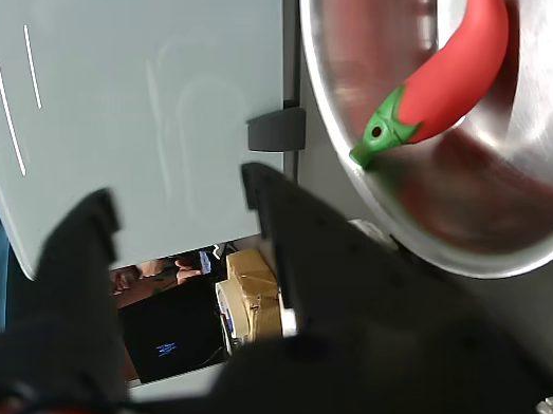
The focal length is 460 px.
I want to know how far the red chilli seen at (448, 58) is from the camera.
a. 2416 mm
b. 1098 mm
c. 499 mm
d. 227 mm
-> d
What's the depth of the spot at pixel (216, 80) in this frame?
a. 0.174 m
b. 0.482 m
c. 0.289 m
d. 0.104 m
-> b
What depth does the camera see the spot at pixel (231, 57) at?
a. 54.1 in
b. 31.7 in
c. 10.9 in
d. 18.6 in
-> d
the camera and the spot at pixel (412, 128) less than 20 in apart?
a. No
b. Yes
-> b
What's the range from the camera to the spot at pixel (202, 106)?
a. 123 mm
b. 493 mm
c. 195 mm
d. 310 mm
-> b
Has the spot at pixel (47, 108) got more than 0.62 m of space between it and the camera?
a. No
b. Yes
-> a
